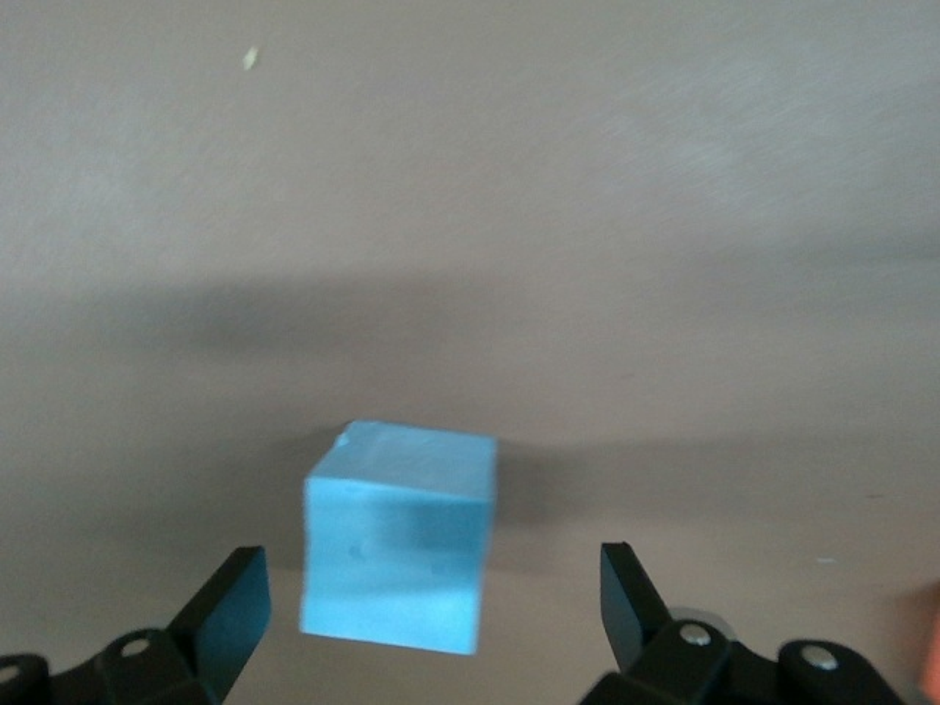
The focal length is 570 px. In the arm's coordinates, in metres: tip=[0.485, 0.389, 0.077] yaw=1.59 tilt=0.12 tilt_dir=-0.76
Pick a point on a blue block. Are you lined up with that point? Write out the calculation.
Blue block: pixel (400, 498)
Spot straight below the gripper: (444, 527)
Offset right in the picture ≈ -0.014 m
Offset up in the picture ≈ 0.009 m
Picture right, in the arm's axes = (cos(yaw), sin(yaw)) = (cos(1.59), sin(1.59)) = (-0.019, 1.000)
Picture up, in the arm's axes = (-sin(yaw), cos(yaw)) = (-1.000, -0.019)
Move = offset right × picture right + offset up × picture up = -0.014 × (-0.019, 1.000) + 0.009 × (-1.000, -0.019) = (-0.009, -0.014) m
Target = tip + move = (0.485, 0.389) + (-0.009, -0.014) = (0.476, 0.375) m
Distance to move = √((-0.009)² + (-0.014)²) = 0.017 m
Lined up (within 0.02 m)? 0.017 < 0.02, so yes
